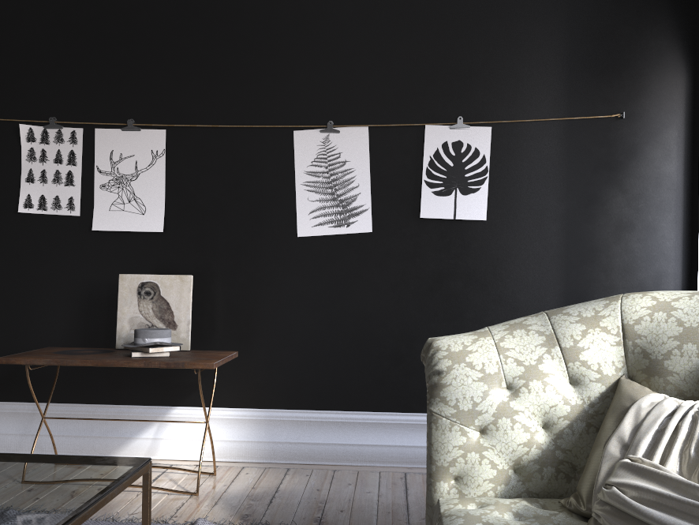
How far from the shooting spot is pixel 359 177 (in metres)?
4.33

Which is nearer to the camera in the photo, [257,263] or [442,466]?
[442,466]

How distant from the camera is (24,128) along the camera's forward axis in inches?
175

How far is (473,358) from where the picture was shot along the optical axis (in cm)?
248

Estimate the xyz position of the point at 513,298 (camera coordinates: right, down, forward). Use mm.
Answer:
(999, 217, 4266)

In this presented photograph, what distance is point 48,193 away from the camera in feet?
14.6

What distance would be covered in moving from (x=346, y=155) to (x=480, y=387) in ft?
7.39

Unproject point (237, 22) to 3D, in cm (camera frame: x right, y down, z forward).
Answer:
(-70, -149, 440)

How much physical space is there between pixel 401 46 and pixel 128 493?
9.92 ft

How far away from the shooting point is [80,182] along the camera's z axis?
4438 millimetres

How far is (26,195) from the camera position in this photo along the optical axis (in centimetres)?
445

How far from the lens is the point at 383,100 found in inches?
171

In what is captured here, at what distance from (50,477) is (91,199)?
2720 millimetres

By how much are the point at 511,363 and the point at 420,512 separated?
1338 millimetres

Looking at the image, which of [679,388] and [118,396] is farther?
[118,396]

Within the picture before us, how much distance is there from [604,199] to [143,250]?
9.38ft

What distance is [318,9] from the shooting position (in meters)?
4.37

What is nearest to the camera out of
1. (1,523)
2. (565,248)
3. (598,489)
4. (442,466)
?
(1,523)

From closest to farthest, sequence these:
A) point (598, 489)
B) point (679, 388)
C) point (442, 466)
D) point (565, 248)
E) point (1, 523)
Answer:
point (1, 523)
point (598, 489)
point (679, 388)
point (442, 466)
point (565, 248)

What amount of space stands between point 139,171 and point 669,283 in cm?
333

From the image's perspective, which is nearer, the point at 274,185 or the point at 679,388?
the point at 679,388

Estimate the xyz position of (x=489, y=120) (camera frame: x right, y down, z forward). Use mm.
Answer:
(855, -866, 4296)

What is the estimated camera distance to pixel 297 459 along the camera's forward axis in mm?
4288
